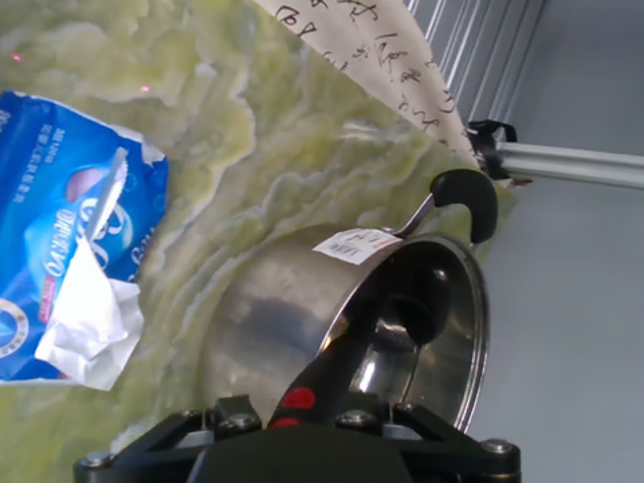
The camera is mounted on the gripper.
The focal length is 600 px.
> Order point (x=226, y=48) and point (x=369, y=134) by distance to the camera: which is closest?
Going with point (x=226, y=48).
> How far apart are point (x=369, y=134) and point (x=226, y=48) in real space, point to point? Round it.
Around 7 in.
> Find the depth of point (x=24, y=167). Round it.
Roughly 12 in from the viewpoint.
